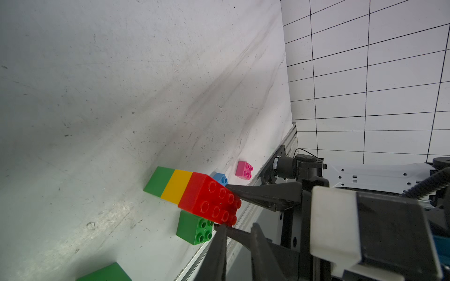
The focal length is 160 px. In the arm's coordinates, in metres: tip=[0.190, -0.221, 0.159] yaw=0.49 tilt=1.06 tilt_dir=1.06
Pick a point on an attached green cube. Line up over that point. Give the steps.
Attached green cube: pixel (157, 184)
Where the gripper would land: (127, 193)
Gap right in the picture ≈ 0.021 m
Gap up in the picture ≈ 0.007 m
Picture right, in the arm's axes = (cos(yaw), sin(yaw)) = (cos(0.49), sin(0.49)) = (0.882, 0.471)
Picture up, in the arm's axes = (-sin(yaw), cos(yaw)) = (-0.471, 0.882)
Move = gap right * picture right + gap up * picture up = 0.021 * (0.882, 0.471) + 0.007 * (-0.471, 0.882) = (0.015, 0.016) m
New position = tip + move = (0.190, -0.221) + (0.015, 0.016) = (0.205, -0.205) m
Length of the move = sqrt(0.015^2 + 0.016^2) = 0.022 m
Already lined up (within 0.02 m)? 0.022 >= 0.02, so no
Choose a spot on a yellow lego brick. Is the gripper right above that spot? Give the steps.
Yellow lego brick: pixel (177, 184)
Where the gripper would land: (127, 193)
Gap right in the picture ≈ 0.020 m
Gap up in the picture ≈ 0.012 m
Picture right, in the arm's axes = (cos(yaw), sin(yaw)) = (cos(0.49), sin(0.49)) = (0.882, 0.471)
Picture up, in the arm's axes = (-sin(yaw), cos(yaw)) = (-0.471, 0.882)
Move = gap right * picture right + gap up * picture up = 0.020 * (0.882, 0.471) + 0.012 * (-0.471, 0.882) = (0.012, 0.020) m
New position = tip + move = (0.190, -0.221) + (0.012, 0.020) = (0.202, -0.201) m
Length of the move = sqrt(0.012^2 + 0.020^2) = 0.023 m
Lined up (within 0.02 m)? 0.023 >= 0.02, so no
